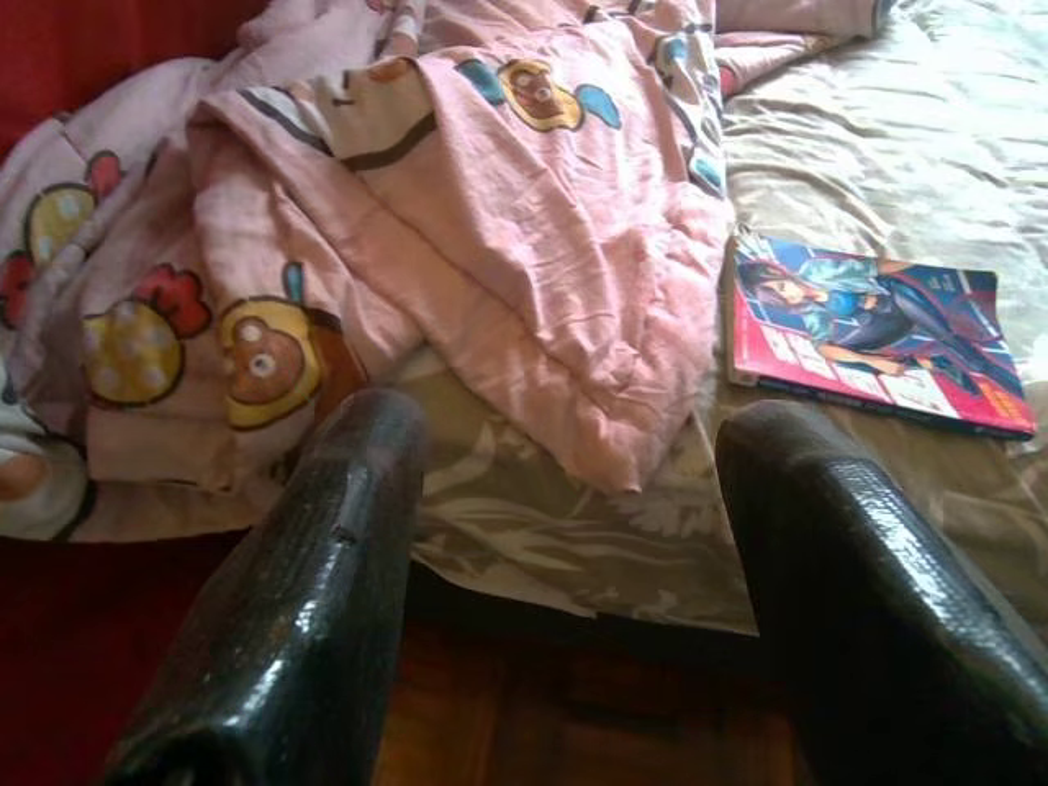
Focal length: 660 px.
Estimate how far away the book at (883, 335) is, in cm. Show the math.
True size ≈ 22.6 cm
Endpoints: (726, 310), (1010, 356)
Size in the image = √((1010 − 726)² + (356 − 310)²) = 288 px
Distance = focal length × true size ÷ size in the image = 660 × 22.6 ÷ 288 = 51.8 cm
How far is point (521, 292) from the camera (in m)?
0.46
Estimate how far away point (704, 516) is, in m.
0.48
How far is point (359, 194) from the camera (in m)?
0.47
